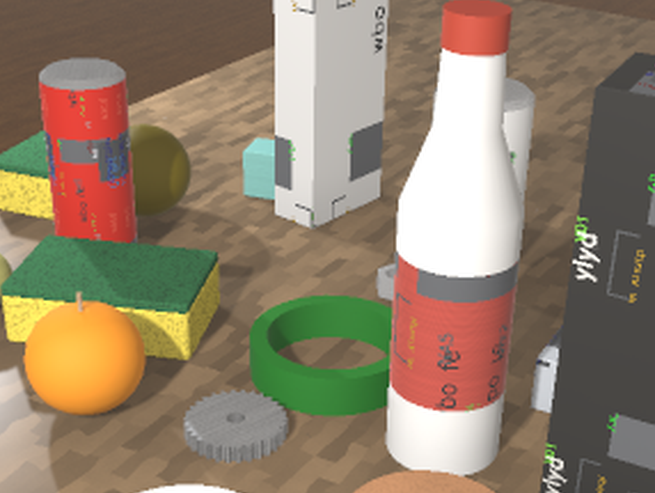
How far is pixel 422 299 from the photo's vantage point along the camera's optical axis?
1.774 feet

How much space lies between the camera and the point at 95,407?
60.4 centimetres

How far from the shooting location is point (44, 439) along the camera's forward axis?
60.4 cm

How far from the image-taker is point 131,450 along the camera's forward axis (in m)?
0.60

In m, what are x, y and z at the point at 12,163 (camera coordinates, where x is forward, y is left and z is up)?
(0.842, 0.226, 0.059)

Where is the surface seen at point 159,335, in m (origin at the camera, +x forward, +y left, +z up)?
(0.670, 0.098, -0.052)

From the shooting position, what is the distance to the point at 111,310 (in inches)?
24.27

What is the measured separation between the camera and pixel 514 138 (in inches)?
29.19

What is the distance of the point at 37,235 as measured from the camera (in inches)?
32.51

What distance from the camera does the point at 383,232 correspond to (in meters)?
0.84

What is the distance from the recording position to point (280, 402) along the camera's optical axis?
0.64 metres

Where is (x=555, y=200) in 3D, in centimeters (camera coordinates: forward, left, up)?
(90.0, -17.9, 3.6)
